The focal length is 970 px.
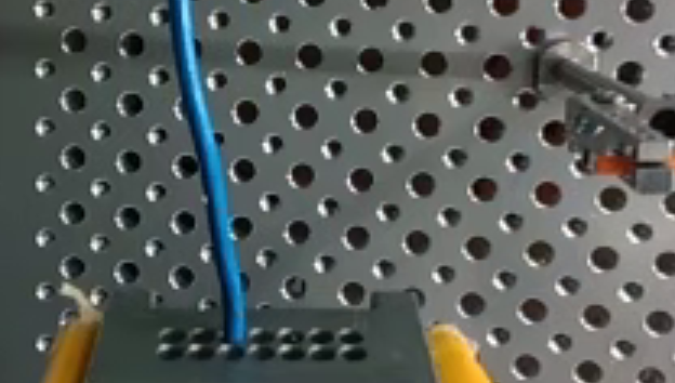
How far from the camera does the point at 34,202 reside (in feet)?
1.109

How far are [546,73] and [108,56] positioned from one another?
143 mm

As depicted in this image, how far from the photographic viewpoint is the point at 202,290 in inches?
13.49

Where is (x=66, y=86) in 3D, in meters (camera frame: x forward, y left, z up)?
(0.329, 0.093, 0.036)

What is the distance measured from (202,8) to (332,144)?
0.207ft

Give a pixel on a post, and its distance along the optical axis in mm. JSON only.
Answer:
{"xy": [579, 76], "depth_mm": 284}

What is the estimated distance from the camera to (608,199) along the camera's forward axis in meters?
0.333

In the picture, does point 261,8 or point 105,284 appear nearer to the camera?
point 261,8

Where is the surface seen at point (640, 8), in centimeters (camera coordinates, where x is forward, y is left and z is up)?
(31.9, -9.5, 5.8)

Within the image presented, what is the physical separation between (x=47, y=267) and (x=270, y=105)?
101 millimetres

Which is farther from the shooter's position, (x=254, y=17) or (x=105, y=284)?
(x=105, y=284)

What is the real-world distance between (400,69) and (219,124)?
0.207ft

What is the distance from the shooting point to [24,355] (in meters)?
0.350

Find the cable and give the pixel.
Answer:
(199,86)

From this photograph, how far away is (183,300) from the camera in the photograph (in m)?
0.342

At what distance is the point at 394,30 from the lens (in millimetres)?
319

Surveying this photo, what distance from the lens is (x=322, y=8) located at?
0.318 metres

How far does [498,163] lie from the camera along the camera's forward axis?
1.070 ft

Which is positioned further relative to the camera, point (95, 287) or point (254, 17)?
point (95, 287)
